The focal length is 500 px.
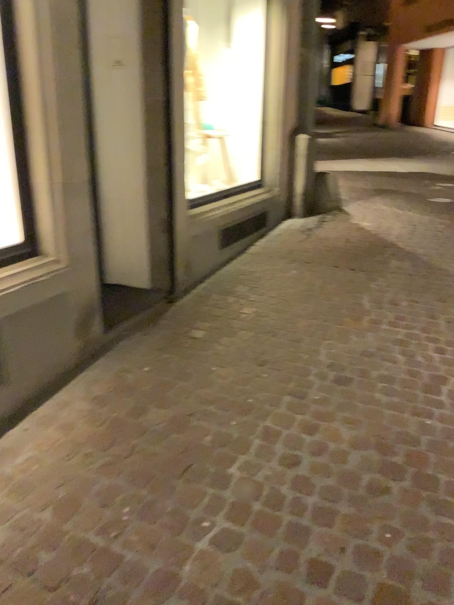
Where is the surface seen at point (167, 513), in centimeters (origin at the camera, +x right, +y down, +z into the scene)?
(-20, 73, 169)

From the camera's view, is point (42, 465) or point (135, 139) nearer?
point (42, 465)

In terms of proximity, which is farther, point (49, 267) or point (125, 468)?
point (49, 267)

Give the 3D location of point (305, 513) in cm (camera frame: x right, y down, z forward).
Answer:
(27, 73, 169)

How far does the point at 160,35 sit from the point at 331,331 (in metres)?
1.98

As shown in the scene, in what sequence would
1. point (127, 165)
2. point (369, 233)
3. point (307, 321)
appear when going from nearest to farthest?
point (307, 321) → point (127, 165) → point (369, 233)

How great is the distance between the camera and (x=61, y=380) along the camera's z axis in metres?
2.42

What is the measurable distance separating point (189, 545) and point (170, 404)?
751 mm

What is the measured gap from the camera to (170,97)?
2.99 meters

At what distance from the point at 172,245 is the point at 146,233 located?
0.19m

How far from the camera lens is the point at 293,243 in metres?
4.50

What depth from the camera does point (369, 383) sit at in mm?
2422

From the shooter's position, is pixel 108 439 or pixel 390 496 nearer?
pixel 390 496

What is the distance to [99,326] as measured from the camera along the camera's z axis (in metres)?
2.74

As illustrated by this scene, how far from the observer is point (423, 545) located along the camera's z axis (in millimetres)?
1563

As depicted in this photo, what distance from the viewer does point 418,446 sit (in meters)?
2.01

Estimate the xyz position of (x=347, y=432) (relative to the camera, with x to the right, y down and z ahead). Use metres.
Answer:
(0.50, 0.57, 2.08)

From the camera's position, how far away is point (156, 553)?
1.54 meters

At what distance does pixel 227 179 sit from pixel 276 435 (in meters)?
3.33

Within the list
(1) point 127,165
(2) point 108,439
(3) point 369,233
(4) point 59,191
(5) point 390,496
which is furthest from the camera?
(3) point 369,233

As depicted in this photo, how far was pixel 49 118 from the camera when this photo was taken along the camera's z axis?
2.18 metres

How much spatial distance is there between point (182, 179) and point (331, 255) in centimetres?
153

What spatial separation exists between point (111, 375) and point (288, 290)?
1.49 meters
